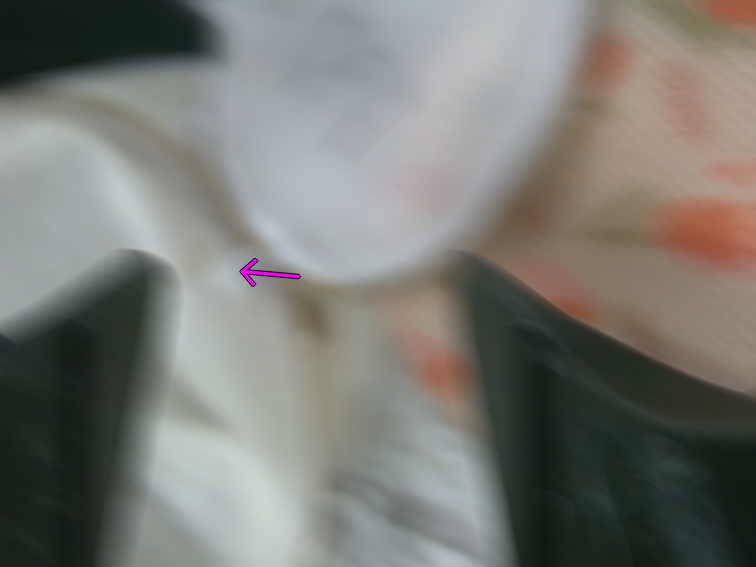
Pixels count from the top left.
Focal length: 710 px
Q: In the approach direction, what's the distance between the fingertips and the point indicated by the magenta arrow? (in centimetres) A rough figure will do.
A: about 5 cm
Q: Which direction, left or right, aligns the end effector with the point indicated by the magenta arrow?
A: left
